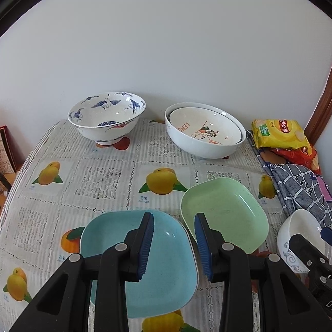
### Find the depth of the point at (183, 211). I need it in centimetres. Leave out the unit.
23.2

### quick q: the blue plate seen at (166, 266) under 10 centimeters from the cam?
Nope.

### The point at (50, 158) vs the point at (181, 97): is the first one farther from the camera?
Nope.

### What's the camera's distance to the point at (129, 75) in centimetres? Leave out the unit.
36.8

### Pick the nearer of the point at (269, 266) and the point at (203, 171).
point at (269, 266)

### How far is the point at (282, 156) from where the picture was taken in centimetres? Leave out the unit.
39.6

